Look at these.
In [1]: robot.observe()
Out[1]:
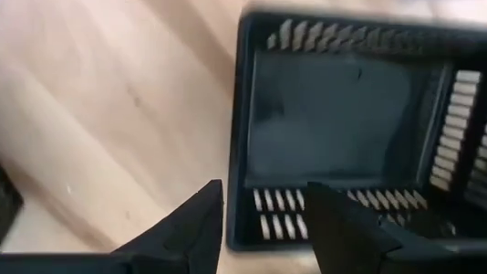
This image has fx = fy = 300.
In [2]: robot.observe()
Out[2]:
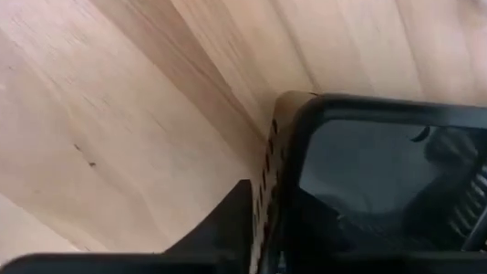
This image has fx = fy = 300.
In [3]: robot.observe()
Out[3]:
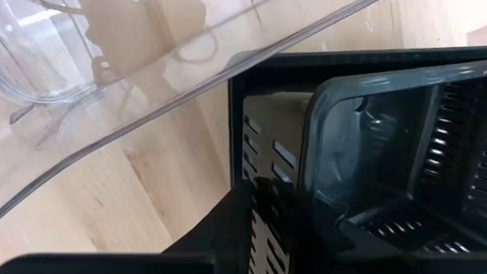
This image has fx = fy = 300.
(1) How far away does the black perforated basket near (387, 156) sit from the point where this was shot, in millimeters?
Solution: About 209 millimeters.
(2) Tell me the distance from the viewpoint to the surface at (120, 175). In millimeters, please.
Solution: I'd estimate 189 millimeters.
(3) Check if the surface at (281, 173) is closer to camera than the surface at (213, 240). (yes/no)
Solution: no
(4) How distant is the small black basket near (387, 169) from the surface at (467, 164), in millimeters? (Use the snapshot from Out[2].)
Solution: approx 42 millimeters
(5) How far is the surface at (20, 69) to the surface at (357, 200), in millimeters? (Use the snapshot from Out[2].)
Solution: They're about 148 millimeters apart.
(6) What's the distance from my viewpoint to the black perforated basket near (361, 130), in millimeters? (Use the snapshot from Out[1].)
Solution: The camera is 206 millimeters from the black perforated basket near (361, 130).
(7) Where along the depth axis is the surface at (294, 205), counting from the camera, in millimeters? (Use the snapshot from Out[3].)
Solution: 84 millimeters.
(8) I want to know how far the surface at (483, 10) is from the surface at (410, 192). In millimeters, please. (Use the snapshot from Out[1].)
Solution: 134 millimeters
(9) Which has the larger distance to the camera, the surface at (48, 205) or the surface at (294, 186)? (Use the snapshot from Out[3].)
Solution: The farther one is the surface at (48, 205).
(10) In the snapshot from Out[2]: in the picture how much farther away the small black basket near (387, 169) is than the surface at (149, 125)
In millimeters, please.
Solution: Estimated 27 millimeters.
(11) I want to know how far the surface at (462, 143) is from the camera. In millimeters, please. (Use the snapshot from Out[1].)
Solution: Close to 202 millimeters.
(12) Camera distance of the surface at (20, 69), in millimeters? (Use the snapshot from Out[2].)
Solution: 96 millimeters, roughly.
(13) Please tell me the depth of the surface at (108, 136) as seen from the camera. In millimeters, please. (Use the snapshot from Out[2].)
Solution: Roughly 111 millimeters from the viewpoint.
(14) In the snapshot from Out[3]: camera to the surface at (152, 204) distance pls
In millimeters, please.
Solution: Maybe 201 millimeters.
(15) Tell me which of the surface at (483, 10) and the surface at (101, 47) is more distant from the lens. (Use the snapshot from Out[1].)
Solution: The surface at (483, 10), I'd say.
